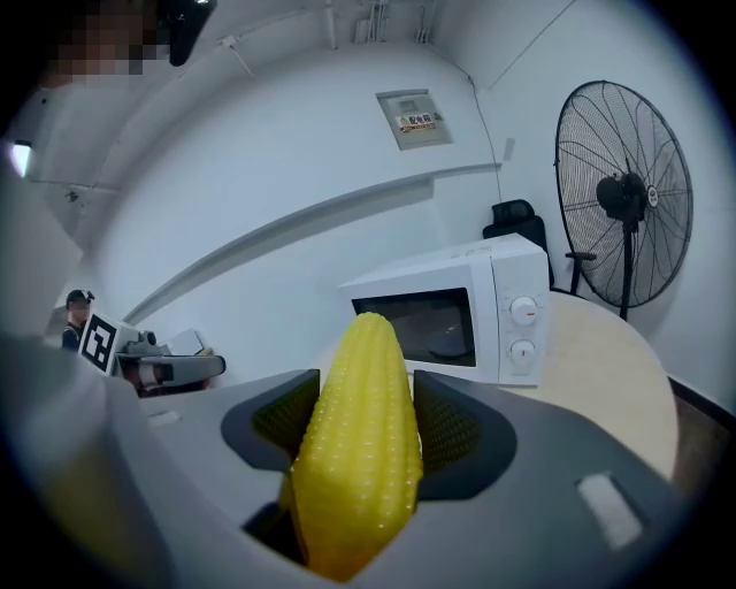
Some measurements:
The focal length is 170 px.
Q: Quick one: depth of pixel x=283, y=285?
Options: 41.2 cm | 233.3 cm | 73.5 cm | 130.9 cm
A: 130.9 cm
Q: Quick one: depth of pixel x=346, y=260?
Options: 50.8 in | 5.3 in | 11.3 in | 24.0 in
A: 50.8 in
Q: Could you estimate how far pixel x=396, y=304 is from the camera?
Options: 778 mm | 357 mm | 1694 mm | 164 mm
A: 357 mm
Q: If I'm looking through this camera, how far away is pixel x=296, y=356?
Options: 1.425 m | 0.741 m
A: 1.425 m
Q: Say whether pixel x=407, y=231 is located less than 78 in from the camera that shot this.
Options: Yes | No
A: Yes
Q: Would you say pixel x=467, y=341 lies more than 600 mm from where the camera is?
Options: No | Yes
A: No
